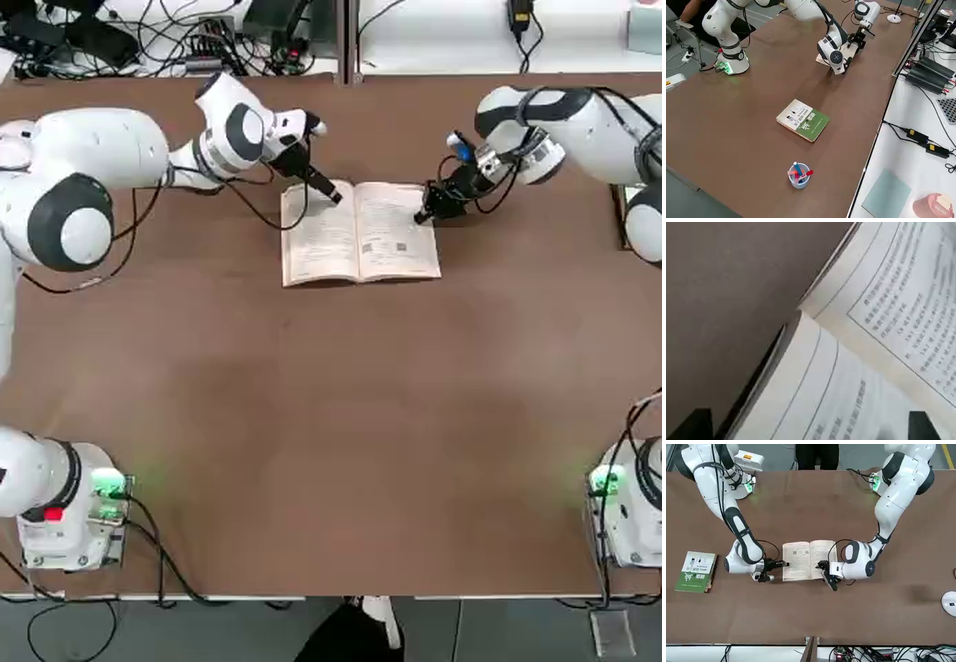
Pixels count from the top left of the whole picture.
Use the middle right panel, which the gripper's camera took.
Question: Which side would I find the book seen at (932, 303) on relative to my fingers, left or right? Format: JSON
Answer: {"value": "right"}

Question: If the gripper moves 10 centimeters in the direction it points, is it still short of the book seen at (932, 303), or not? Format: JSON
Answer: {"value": false}

